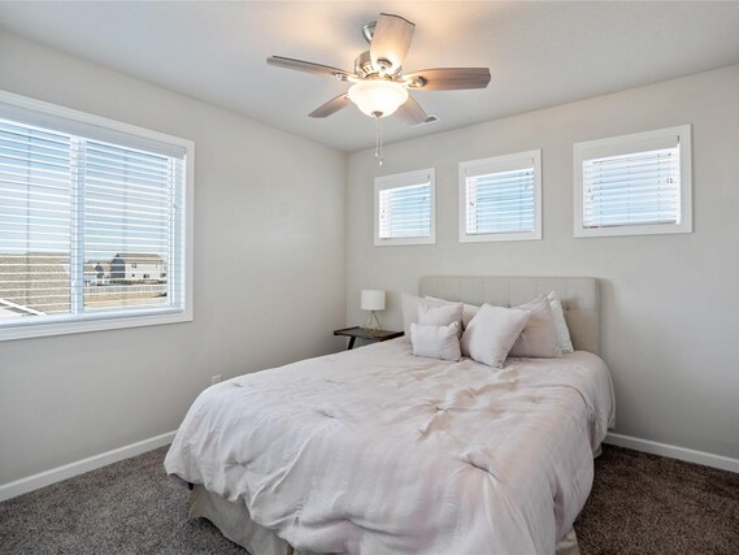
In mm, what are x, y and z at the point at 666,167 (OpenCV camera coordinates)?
(2166, -804, 2831)

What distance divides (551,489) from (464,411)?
481 mm

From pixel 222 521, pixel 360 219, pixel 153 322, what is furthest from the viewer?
pixel 360 219

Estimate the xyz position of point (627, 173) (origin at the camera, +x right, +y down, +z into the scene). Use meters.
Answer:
(1.97, -0.79, 2.97)

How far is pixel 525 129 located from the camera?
11.3 feet

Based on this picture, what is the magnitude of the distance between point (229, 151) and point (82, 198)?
3.96 feet

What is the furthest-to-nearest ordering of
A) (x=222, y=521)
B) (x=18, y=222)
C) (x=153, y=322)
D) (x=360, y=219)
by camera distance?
(x=360, y=219) → (x=153, y=322) → (x=18, y=222) → (x=222, y=521)

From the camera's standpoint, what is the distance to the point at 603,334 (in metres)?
3.08

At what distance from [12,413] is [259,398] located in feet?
5.43

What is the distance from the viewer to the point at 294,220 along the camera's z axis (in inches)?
163

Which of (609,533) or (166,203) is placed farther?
(166,203)

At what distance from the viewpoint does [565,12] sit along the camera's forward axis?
6.85 ft

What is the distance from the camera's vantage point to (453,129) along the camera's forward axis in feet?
12.6

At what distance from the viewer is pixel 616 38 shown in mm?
2304

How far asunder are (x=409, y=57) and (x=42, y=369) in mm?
3019

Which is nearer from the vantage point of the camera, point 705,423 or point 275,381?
point 275,381

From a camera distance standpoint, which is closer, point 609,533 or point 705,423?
point 609,533

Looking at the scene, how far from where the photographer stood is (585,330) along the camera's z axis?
3.06 m

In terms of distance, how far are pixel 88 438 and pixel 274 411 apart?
1.79m

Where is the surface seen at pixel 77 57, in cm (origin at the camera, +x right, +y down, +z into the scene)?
(-189, -143, 269)

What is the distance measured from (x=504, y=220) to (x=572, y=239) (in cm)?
61

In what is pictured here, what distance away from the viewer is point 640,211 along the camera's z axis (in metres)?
2.91

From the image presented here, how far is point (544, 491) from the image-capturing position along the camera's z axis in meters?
1.37
